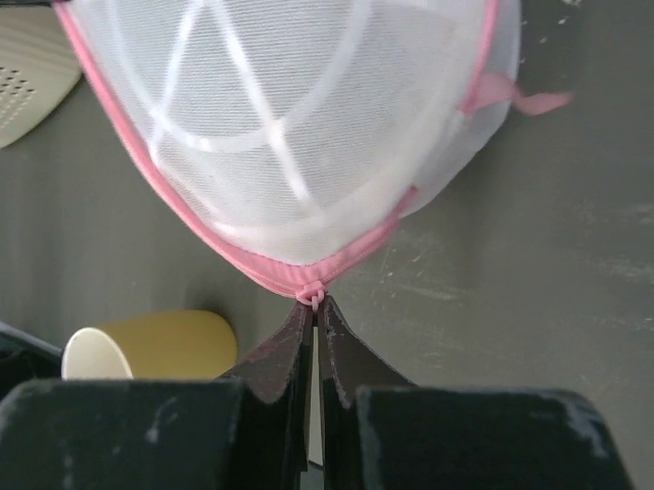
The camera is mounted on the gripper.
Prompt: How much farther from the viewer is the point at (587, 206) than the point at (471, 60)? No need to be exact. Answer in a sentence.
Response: Subtracting the depth of the point at (471, 60) from that of the point at (587, 206) gives 10cm.

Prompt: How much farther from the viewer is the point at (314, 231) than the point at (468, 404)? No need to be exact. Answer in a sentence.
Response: Subtracting the depth of the point at (468, 404) from that of the point at (314, 231) gives 9cm.

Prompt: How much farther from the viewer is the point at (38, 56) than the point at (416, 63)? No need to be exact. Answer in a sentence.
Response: Subtracting the depth of the point at (416, 63) from that of the point at (38, 56) gives 25cm.

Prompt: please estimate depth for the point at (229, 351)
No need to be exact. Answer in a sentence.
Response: In this image, the depth of the point at (229, 351) is roughly 32cm.

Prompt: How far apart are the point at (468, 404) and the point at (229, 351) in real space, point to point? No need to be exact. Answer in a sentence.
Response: The estimated distance from the point at (229, 351) to the point at (468, 404) is 31cm.

